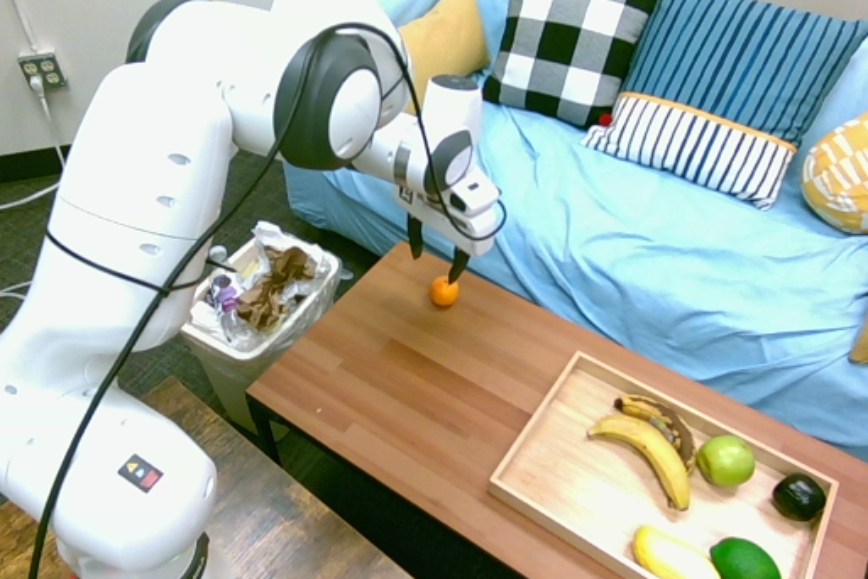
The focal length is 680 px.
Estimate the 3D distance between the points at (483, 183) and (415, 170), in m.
0.164
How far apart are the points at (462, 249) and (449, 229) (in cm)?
4.0
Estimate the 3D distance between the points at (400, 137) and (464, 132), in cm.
9.0
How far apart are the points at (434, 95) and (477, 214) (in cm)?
19.1
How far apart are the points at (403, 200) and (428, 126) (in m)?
0.241
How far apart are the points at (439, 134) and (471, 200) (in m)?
0.138
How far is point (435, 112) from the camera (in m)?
0.914
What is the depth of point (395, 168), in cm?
91.5
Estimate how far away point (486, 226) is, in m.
1.030
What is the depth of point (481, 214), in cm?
102.3
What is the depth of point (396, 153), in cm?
90.7
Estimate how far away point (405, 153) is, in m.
0.901
